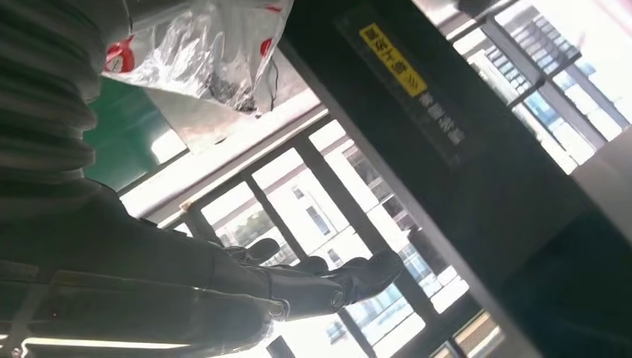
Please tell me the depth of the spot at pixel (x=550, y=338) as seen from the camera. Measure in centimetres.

The camera is 21.6 centimetres from the spot at pixel (x=550, y=338).

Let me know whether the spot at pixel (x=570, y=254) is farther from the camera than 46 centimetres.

No

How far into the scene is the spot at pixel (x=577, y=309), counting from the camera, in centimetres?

About 21.7 centimetres from the camera.

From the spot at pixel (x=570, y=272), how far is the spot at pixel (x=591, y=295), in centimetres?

Just about 1.9 centimetres.

